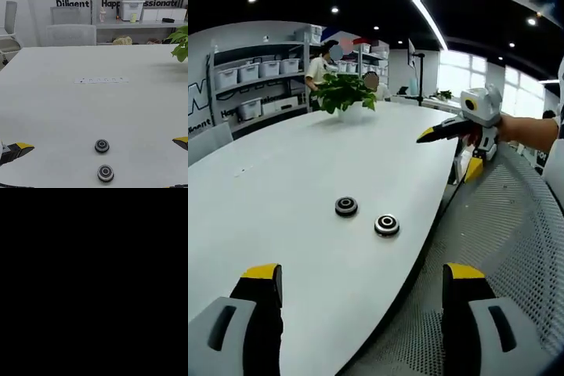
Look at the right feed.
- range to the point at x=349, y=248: 25 centimeters
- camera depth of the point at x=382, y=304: 18 centimeters
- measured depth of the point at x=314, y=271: 21 centimeters
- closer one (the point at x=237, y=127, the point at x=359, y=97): the point at x=359, y=97
